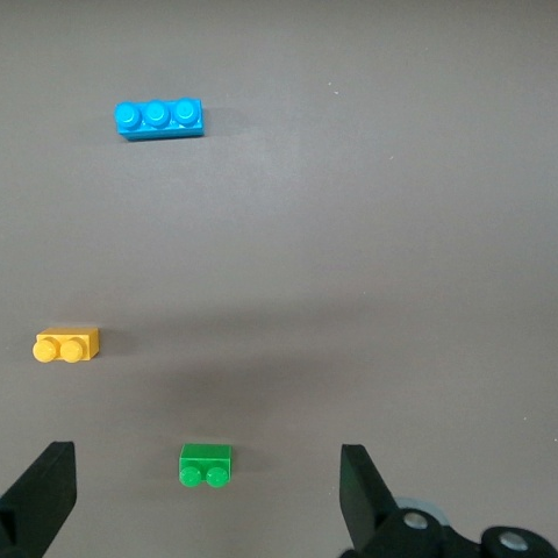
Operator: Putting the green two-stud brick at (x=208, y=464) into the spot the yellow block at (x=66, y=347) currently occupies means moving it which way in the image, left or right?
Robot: left
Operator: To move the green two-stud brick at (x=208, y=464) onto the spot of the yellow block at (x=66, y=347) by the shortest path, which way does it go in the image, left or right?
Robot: left
